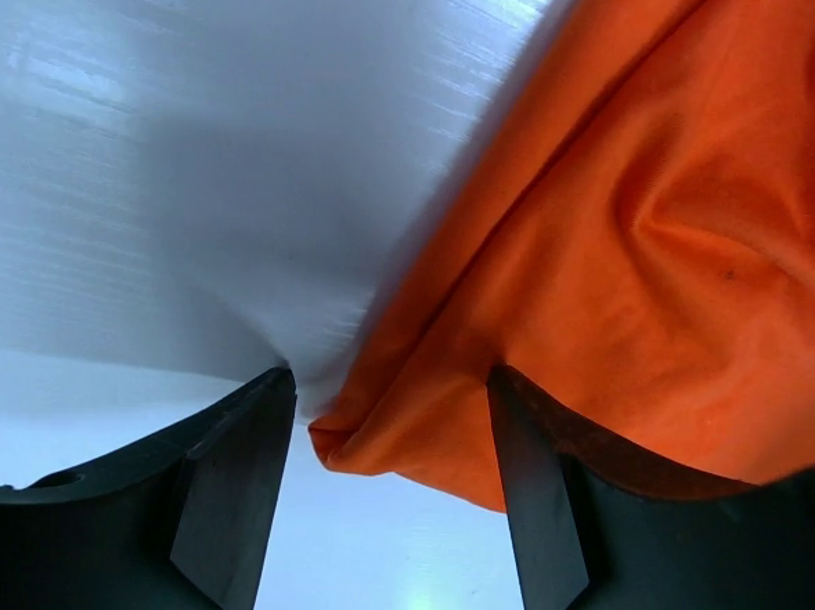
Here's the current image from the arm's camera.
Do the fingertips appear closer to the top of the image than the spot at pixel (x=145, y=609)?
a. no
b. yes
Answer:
b
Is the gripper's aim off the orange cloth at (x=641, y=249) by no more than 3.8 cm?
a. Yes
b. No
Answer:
b
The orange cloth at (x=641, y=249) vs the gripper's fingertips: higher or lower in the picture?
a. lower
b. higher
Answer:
b
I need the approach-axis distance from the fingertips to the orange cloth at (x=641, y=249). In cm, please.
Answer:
0.5 cm
